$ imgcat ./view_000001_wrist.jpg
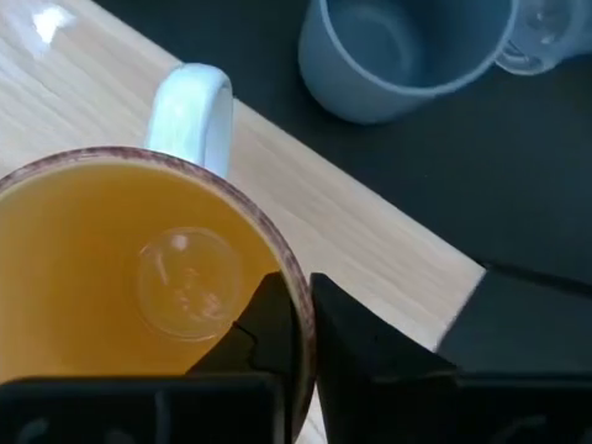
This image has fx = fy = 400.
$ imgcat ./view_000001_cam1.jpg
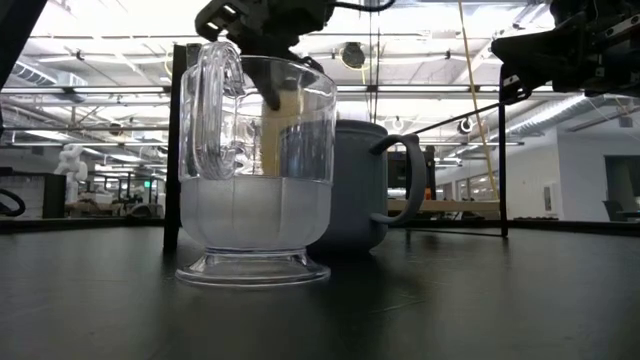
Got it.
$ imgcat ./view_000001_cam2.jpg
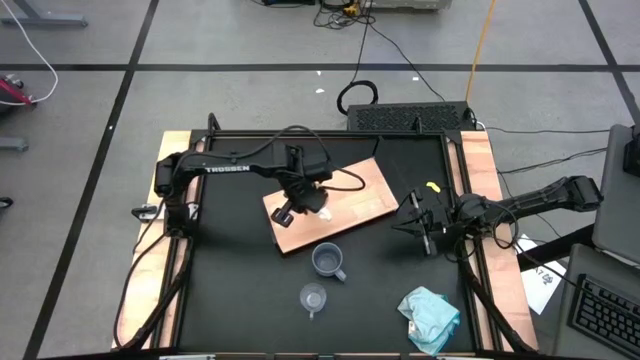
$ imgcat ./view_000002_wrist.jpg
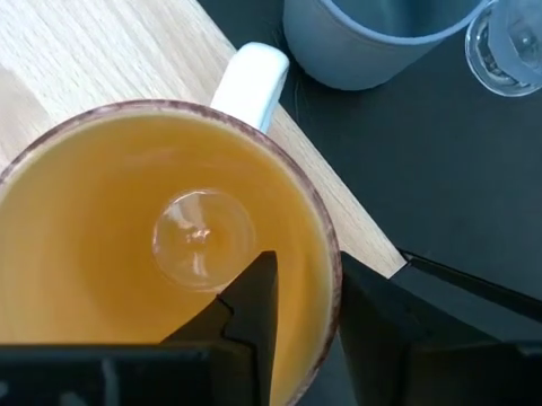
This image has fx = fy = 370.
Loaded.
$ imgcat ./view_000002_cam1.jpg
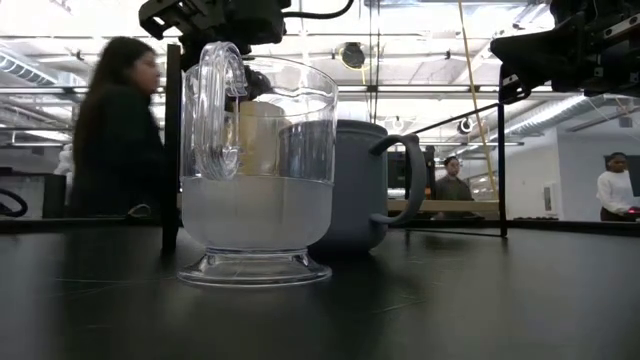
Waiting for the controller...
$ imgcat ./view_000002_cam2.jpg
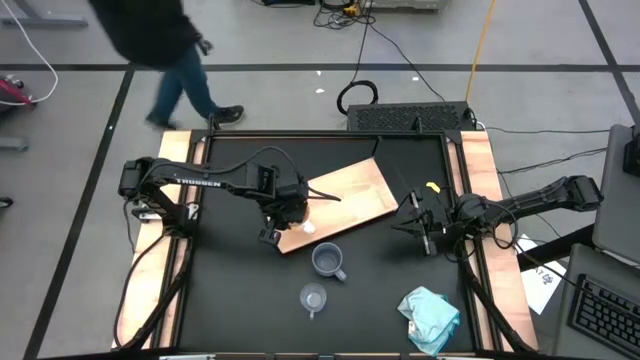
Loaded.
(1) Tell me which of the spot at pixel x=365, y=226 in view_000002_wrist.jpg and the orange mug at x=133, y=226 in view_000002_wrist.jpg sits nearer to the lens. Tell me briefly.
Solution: The orange mug at x=133, y=226 in view_000002_wrist.jpg is the nearer one.
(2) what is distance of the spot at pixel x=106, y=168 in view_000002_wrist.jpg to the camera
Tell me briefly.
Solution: The camera is 114 mm from the spot at pixel x=106, y=168 in view_000002_wrist.jpg.
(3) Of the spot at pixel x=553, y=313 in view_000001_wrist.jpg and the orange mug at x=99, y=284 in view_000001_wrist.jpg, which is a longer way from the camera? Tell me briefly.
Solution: The spot at pixel x=553, y=313 in view_000001_wrist.jpg is more distant.
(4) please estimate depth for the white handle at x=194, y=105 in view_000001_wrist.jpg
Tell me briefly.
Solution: That's 114 mm.
